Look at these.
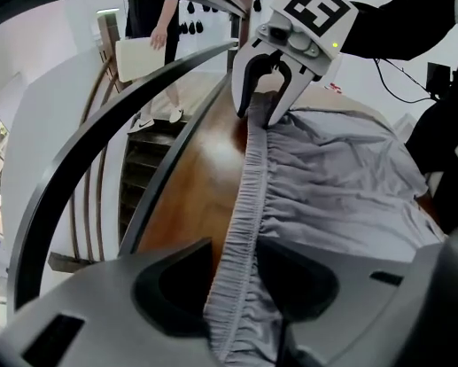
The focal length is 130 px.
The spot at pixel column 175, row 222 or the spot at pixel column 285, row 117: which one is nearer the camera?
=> the spot at pixel column 175, row 222
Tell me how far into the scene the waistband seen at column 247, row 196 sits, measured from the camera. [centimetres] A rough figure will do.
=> 13 cm
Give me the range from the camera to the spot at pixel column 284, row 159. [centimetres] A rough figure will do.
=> 15 cm
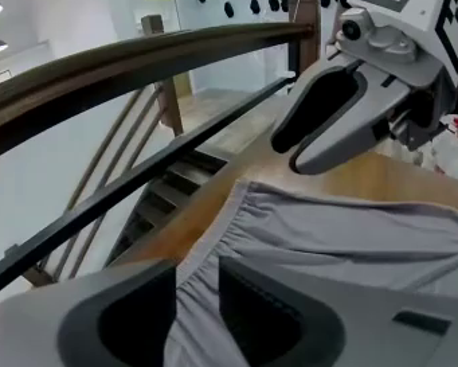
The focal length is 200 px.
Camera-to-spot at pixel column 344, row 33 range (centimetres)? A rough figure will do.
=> 13 cm
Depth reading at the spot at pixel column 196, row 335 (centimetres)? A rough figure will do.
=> 21 cm
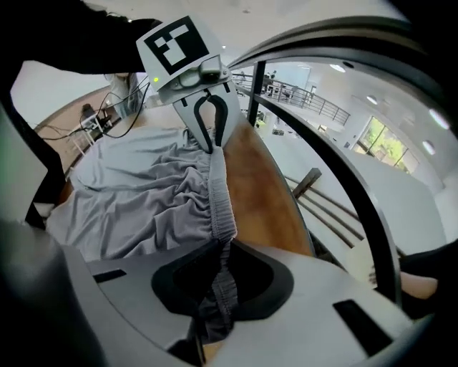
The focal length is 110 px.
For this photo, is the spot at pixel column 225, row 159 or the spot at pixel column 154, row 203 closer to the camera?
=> the spot at pixel column 154, row 203
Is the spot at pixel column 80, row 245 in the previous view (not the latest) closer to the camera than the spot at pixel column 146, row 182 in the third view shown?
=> no
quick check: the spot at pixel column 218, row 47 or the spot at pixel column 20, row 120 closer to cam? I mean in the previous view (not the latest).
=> the spot at pixel column 20, row 120
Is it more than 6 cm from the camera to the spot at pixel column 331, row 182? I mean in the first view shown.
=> yes
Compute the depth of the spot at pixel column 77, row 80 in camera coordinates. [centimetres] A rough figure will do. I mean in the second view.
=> 20 cm
